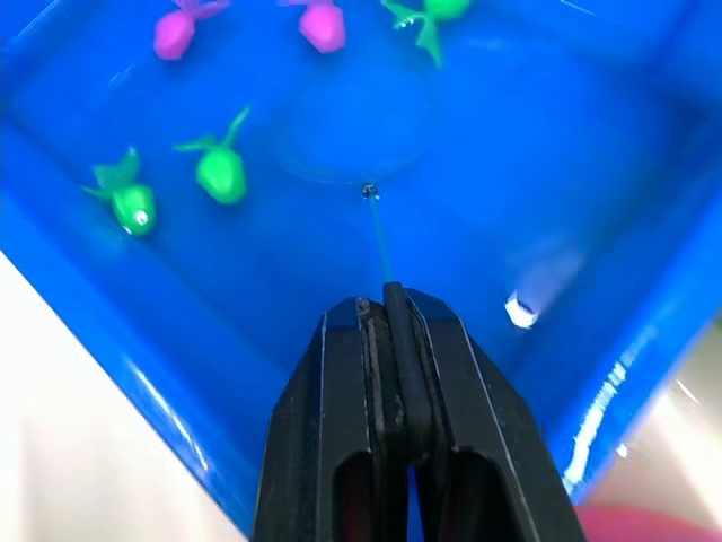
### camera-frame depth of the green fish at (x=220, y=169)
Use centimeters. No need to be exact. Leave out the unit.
15

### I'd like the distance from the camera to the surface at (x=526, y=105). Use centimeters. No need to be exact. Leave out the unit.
16

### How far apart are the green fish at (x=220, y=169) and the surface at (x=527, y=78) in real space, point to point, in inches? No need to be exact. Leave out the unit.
5

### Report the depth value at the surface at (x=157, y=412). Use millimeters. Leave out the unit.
92

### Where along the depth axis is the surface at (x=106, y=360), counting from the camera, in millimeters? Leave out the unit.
99

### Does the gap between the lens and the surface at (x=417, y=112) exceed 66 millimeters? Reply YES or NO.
YES

